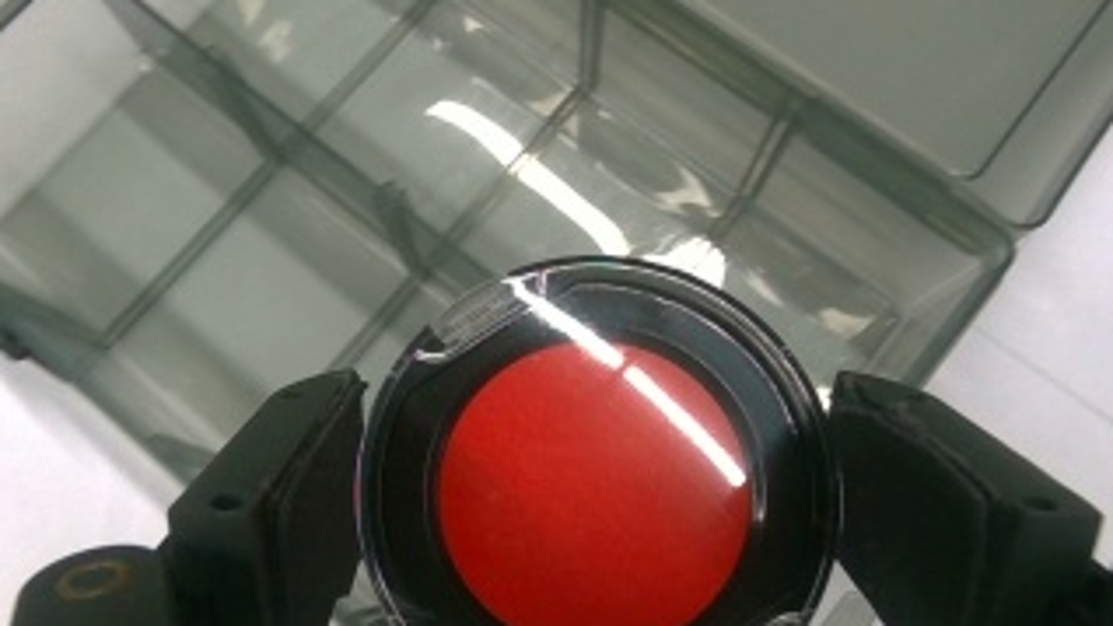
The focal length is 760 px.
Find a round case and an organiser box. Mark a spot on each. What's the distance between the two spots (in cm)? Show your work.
Round case: pixel (596, 498), depth: about 8.5 cm
Organiser box: pixel (316, 211), depth: about 18.6 cm
Gap across the image: about 8.3 cm
Depth gap = 18.6 - 8.5 = 10.1 cm
Straight-line distance = sqrt(gap across the image^2 + depth gap^2) = sqrt(8.3^2 + 10.1^2) = 13.1 cm
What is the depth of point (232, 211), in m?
0.187
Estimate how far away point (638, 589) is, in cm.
8.5
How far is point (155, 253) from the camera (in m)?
0.186
